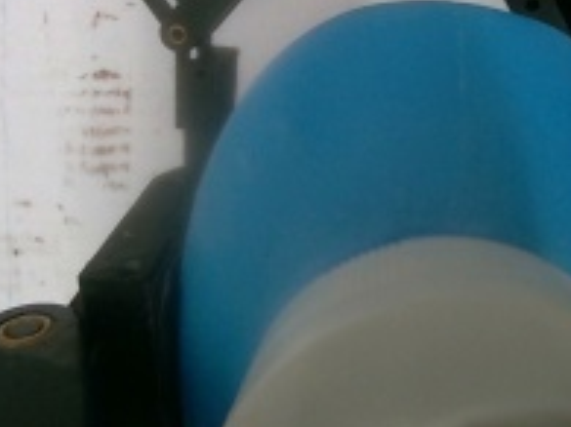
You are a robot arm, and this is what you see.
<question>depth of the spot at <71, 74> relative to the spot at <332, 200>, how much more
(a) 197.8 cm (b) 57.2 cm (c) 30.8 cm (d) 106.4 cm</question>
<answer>c</answer>
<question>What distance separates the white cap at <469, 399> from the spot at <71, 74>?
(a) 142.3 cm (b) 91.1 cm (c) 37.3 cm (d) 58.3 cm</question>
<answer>c</answer>
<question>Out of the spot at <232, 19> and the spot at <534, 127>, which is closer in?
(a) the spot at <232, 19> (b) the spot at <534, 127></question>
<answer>b</answer>
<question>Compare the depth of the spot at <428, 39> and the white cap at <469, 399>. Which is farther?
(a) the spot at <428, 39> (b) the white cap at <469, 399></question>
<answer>a</answer>
